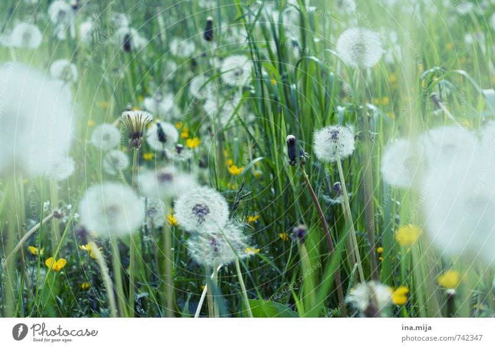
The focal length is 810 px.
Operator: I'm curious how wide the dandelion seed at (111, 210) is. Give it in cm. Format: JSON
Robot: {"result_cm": 4.4}
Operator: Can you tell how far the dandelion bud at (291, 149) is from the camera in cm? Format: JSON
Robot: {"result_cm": 59.3}
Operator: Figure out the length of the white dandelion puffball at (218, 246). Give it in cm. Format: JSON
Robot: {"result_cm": 4.8}
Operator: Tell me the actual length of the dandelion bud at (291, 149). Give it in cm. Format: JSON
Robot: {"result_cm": 2.2}
